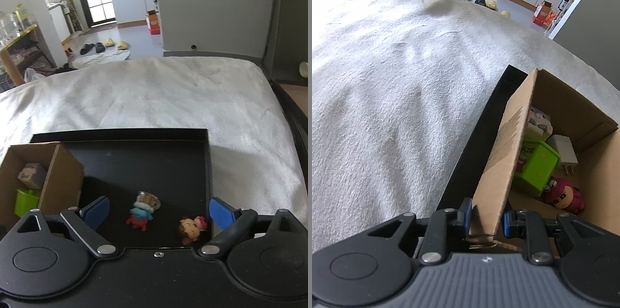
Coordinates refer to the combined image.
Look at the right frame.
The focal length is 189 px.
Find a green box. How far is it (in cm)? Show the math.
Pixel: (536, 168)
Edges: (529, 194), (543, 141)
Span in the image = √((543 − 529)² + (194 − 141)²) = 55 px
True span ≈ 6.1 cm
Depth = focal length × true span ÷ span in the image = 189 × 6.1 ÷ 55 = 21.0 cm
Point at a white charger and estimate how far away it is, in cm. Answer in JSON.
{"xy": [565, 151], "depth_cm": 25.6}
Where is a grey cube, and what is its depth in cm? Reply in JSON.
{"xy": [540, 121], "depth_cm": 23.3}
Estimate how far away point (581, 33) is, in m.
1.120
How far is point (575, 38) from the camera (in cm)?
117.4
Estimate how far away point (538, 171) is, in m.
0.194
